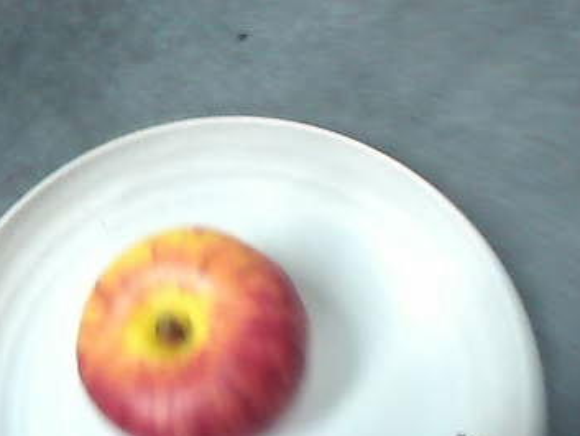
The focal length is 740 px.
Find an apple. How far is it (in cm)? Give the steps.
Pixel: (191, 339)
Edge pixels: (92, 291), (295, 392)
Apparent size = √((295 − 92)² + (392 − 291)²) = 227 px
Physical size ≈ 6.5 cm
Depth = focal length × physical size ÷ apparent size = 740 × 6.5 ÷ 227 = 21.2 cm
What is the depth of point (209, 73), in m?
0.301
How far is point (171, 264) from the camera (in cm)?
20.5
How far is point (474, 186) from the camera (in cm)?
28.0
